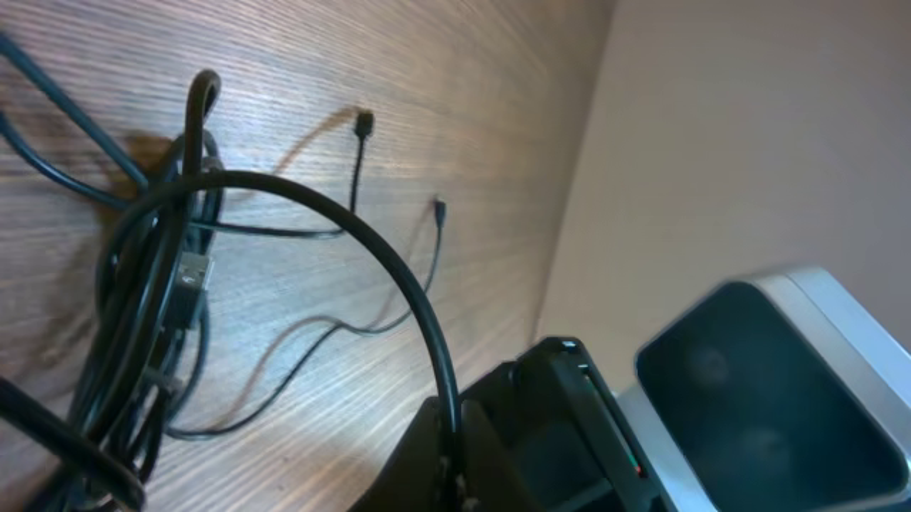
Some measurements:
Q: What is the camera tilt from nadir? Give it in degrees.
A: 67
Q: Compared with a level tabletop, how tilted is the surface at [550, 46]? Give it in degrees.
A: 0
